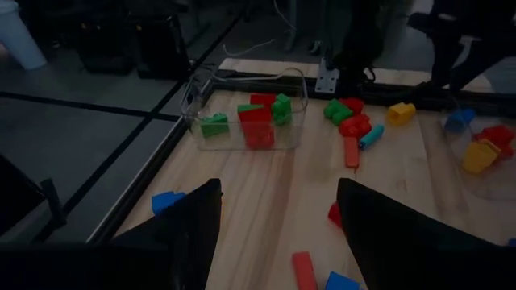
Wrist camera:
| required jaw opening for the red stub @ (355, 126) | 6 centimetres. |
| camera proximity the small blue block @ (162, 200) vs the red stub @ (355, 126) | The small blue block. |
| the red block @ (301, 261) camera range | 38 centimetres. |
